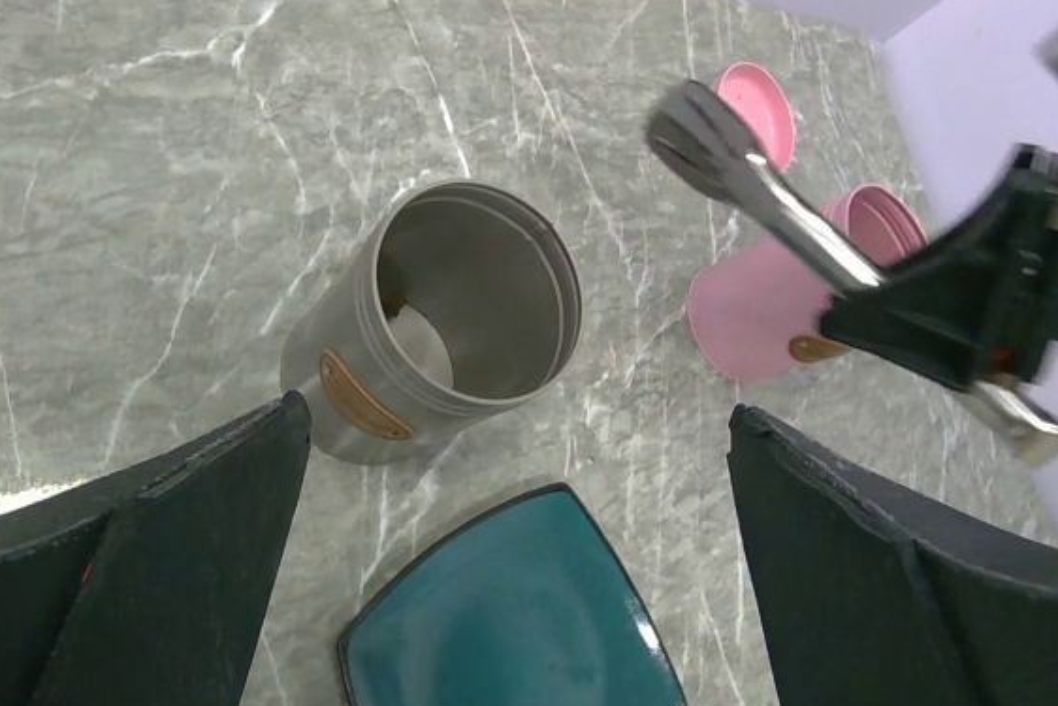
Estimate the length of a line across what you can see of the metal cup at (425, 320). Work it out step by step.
Physical span ≈ 16.2 cm
Endpoints: (291, 389), (566, 249)
Span in pixels = √((566 − 291)² + (389 − 249)²) = 309 px
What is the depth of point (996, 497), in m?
0.77
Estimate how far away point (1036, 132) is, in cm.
83.4
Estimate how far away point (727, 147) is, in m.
0.38
